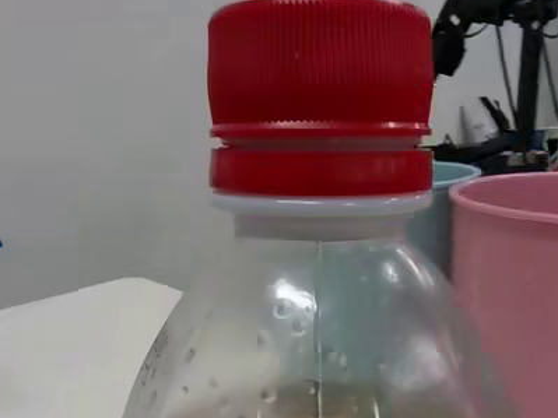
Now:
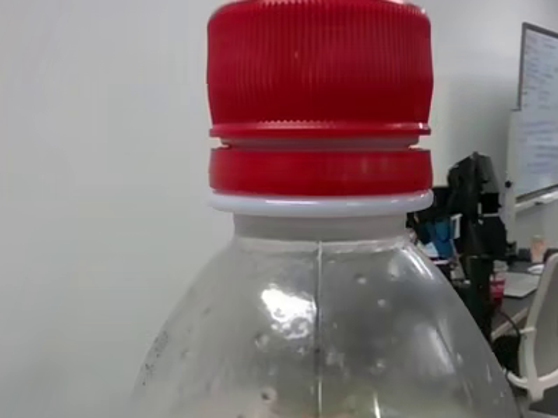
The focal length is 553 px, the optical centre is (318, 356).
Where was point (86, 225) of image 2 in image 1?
[179, 76]
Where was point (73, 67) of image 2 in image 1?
out of view
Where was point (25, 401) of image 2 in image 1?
[112, 252]
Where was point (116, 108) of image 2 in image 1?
out of view
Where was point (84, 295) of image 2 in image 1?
[173, 151]
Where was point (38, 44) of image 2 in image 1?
out of view
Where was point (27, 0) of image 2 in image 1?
out of view
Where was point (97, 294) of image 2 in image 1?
[185, 151]
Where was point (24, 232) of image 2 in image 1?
[120, 72]
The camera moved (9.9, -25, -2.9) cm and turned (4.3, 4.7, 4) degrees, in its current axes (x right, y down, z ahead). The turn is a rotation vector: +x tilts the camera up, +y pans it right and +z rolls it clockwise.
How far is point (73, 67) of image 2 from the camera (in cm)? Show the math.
In image 1: out of view, so can't triangulate
Depth ≈ 139.5 cm
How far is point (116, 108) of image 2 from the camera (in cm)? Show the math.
In image 1: out of view, so can't triangulate
Depth ≈ 150.3 cm
